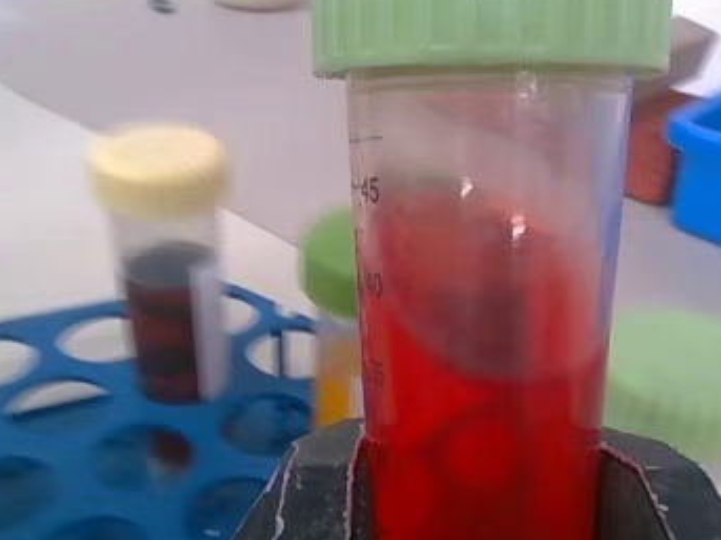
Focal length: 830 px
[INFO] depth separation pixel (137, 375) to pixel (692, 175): 0.18 metres
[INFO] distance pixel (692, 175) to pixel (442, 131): 0.38 metres
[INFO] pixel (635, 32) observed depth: 0.07 metres
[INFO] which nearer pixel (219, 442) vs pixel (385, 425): Pixel (385, 425)
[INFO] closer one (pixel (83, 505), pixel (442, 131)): Pixel (442, 131)
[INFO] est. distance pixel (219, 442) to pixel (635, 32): 0.18 metres
